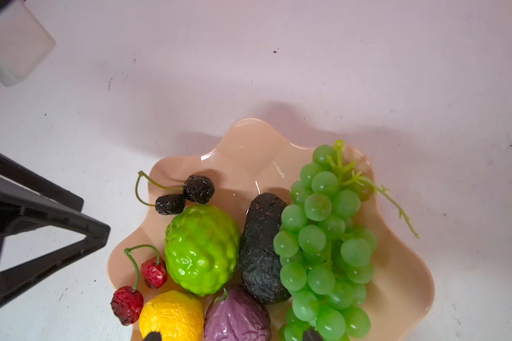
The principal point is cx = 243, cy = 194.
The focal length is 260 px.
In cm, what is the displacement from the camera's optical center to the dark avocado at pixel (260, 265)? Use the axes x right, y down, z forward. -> (2.2, 5.0, 20.6)
